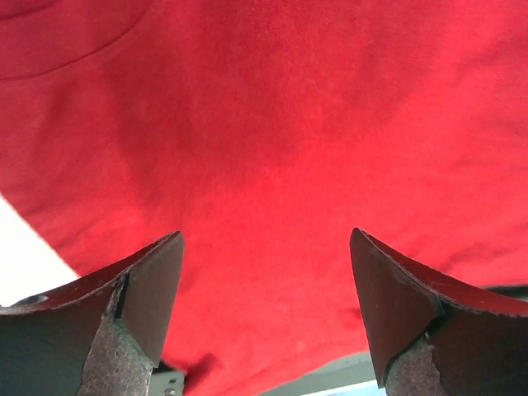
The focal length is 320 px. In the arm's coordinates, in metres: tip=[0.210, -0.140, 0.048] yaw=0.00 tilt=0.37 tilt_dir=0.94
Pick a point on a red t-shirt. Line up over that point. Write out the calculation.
Red t-shirt: pixel (259, 128)
Going straight down, the gripper lands at: (248, 191)
Gap right in the picture: about 0.007 m
Gap up in the picture: about 0.038 m
Picture right, in the arm's axes = (cos(yaw), sin(yaw)) = (cos(0.00), sin(0.00)) = (1.000, 0.000)
Picture up, in the arm's axes = (-sin(yaw), cos(yaw)) = (0.000, 1.000)
Move = gap right * picture right + gap up * picture up = 0.007 * (1.000, 0.000) + 0.038 * (0.000, 1.000) = (0.007, 0.038) m
Goal = tip + move = (0.210, -0.140) + (0.007, 0.038) = (0.217, -0.102) m
Distance to move = sqrt(0.007^2 + 0.038^2) = 0.039 m
Lined up before moving (within 0.02 m)? 0.039 >= 0.02, so no
